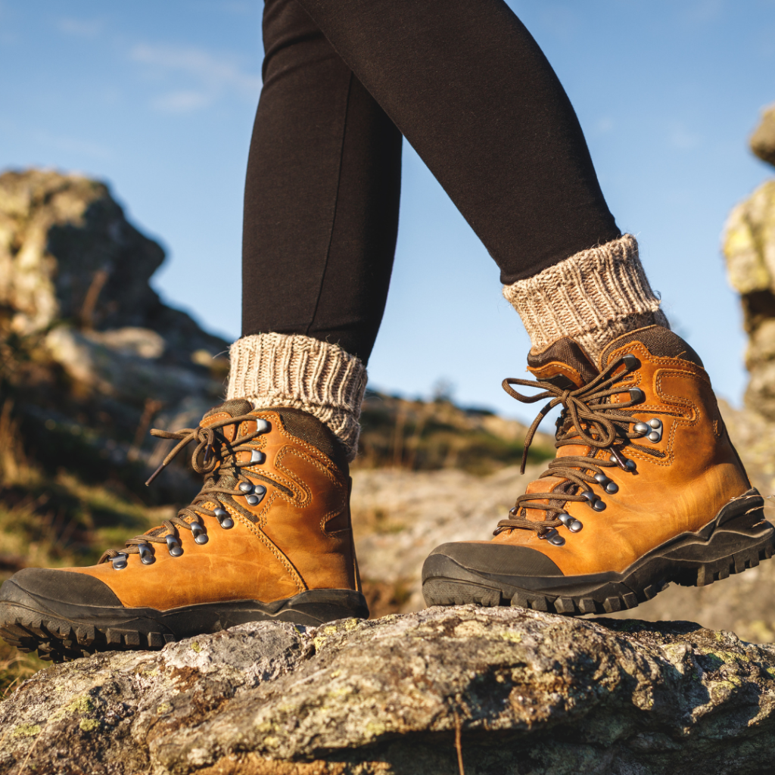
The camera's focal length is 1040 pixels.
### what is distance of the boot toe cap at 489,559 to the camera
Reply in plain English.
Looking through the camera, the boot toe cap at 489,559 is about 0.800 m away.

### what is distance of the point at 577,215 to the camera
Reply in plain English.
Looking through the camera, the point at 577,215 is about 0.793 m away.

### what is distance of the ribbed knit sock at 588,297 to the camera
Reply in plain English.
Looking through the camera, the ribbed knit sock at 588,297 is about 0.811 m away.

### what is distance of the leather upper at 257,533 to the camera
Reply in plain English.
Looking through the camera, the leather upper at 257,533 is about 0.856 m away.

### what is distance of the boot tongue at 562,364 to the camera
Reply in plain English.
Looking through the camera, the boot tongue at 562,364 is about 0.835 m away.

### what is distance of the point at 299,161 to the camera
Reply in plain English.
Looking through the camera, the point at 299,161 is about 0.901 m away.

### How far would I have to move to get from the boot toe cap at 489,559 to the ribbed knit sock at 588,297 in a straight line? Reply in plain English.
The boot toe cap at 489,559 and the ribbed knit sock at 588,297 sit about 0.217 m from each other.

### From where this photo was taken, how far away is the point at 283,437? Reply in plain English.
Looking through the camera, the point at 283,437 is about 0.866 m away.

